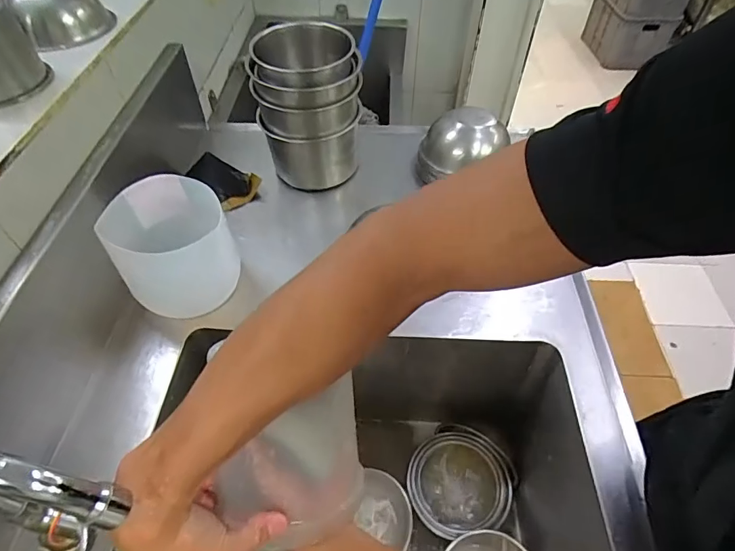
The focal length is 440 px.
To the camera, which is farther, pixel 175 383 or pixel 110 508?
pixel 175 383

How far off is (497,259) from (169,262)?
1.386 ft

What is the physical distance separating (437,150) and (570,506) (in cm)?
60.9

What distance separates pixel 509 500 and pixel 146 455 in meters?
0.64

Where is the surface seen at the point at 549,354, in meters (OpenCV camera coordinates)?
(0.248, 0.107, 0.605)

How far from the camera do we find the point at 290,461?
363 millimetres

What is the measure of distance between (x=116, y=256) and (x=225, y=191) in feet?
0.97

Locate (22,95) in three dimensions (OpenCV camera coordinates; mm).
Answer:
(-425, -222, 546)

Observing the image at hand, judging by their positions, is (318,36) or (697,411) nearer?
(697,411)

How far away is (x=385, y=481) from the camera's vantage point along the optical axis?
76.1 cm

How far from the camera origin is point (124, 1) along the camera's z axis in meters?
1.21

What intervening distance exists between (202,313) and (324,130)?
339 mm

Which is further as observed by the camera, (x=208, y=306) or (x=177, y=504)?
(x=208, y=306)

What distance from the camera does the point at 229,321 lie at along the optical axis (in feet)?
2.04

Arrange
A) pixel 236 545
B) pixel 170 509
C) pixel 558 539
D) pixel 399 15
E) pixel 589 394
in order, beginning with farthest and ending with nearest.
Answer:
pixel 399 15, pixel 558 539, pixel 589 394, pixel 236 545, pixel 170 509

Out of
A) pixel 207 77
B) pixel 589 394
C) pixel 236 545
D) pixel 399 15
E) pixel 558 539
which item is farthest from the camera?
pixel 399 15

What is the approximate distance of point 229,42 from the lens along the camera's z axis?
113.4 centimetres

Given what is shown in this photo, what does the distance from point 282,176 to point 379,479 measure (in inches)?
21.88

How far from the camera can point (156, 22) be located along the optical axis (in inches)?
36.60

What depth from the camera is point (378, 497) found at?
759 mm

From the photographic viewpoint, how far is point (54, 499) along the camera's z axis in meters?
0.23

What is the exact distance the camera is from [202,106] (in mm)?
902

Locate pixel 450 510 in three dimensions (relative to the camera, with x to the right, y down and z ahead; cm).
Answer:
(13.6, 38.9, 73.3)
